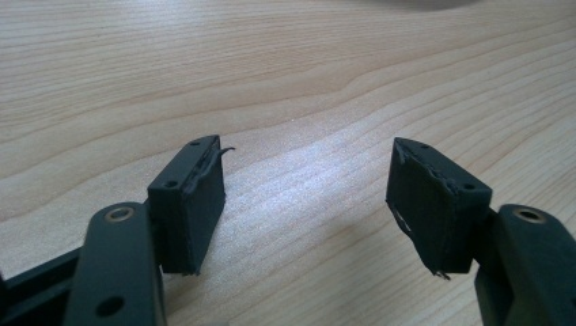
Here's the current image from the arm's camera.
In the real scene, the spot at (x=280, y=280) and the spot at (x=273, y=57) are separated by 10.6 cm, point to point.
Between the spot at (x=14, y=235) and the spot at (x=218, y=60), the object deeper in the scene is the spot at (x=218, y=60).
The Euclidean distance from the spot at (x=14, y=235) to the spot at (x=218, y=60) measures 9.9 cm.
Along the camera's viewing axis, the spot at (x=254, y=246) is 10.1 cm out.
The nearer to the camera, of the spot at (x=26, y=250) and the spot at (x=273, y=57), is the spot at (x=26, y=250).
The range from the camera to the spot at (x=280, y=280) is 9.7 cm.
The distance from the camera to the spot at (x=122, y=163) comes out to 10.3 cm.
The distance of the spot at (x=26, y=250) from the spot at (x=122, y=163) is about 3.6 cm.
